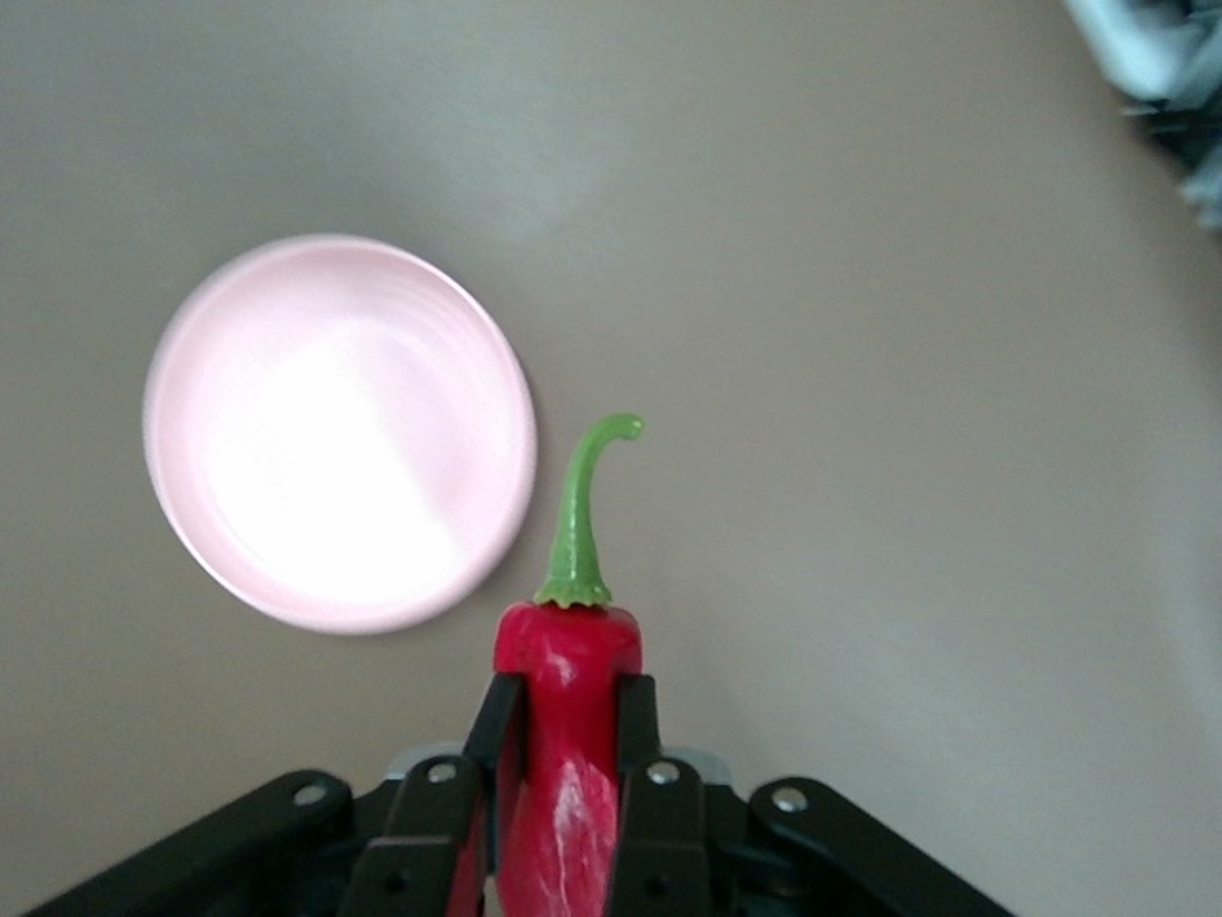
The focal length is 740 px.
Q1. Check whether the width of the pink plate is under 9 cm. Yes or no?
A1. No

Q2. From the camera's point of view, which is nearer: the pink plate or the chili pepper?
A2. The chili pepper

